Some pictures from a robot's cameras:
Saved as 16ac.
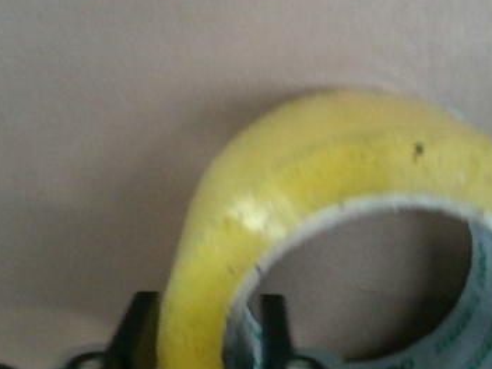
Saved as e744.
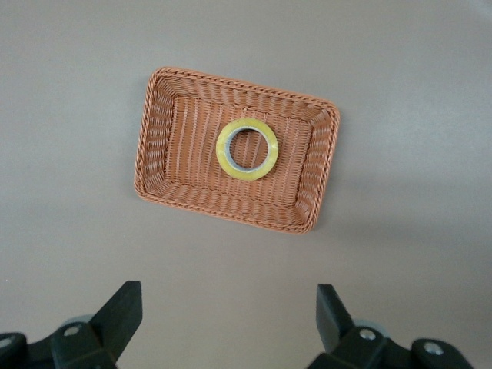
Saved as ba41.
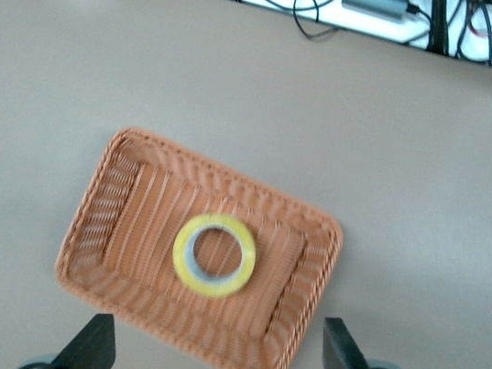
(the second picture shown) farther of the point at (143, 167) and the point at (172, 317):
The point at (172, 317)
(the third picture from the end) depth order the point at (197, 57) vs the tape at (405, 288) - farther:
The tape at (405, 288)
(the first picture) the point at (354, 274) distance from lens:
0.163 m
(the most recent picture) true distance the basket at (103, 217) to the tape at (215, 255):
0.175 m
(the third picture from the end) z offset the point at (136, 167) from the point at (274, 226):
0.039 m
